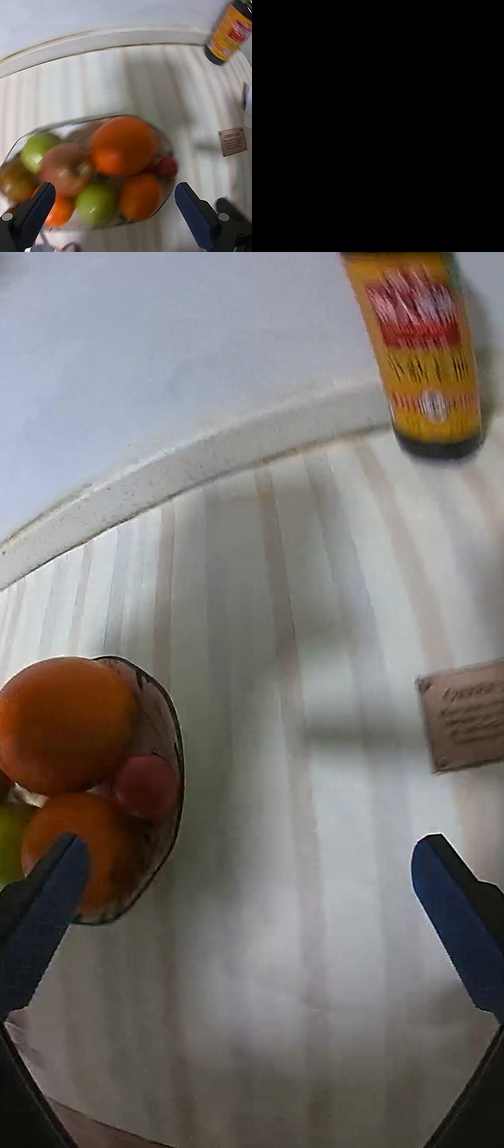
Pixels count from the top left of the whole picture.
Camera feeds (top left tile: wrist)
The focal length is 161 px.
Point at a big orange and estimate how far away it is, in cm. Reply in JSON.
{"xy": [123, 145], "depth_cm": 17.2}
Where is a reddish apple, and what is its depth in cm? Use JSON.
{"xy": [65, 167], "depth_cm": 15.1}
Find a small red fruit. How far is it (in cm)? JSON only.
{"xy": [168, 167], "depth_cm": 19.4}
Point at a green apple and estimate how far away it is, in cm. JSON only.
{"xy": [39, 150], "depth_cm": 19.6}
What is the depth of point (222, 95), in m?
0.265
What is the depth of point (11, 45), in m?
0.221
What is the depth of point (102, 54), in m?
0.283
